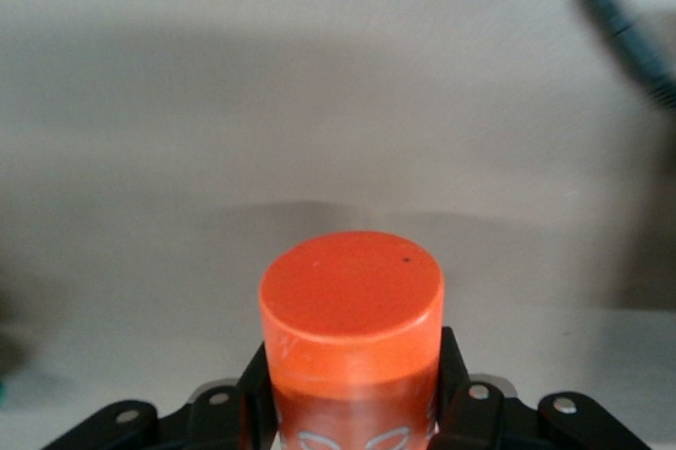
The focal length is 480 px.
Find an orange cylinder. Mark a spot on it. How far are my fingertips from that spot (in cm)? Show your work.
Where the fingertips would meet: at (361, 353), depth: about 16.4 cm
Orange cylinder: at (351, 302), depth: about 11.1 cm
Ahead = object depth - fingertip depth = 11.1 - 16.4 = -5.3 cm
Right of the fingertips: about 0.1 cm
Down from the fingertips: about -3.2 cm
Straight-line distance = sqrt(ahead^2 + right^2 + down^2) = sqrt((-5.3)^2 + 0.1^2 + (-3.2)^2) = 6.2 cm
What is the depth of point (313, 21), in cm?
14.9
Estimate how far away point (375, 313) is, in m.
0.11
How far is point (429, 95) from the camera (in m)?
0.16
